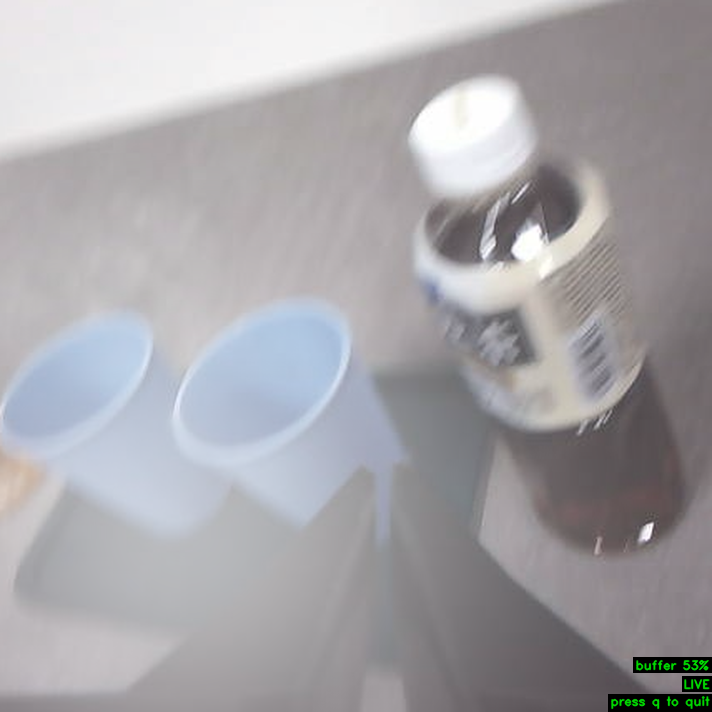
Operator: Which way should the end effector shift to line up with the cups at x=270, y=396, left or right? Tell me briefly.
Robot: I'd say left.
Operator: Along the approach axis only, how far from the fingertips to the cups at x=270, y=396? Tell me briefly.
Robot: It's 216mm.
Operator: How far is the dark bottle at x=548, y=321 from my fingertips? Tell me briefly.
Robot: 90mm from the fingertips.
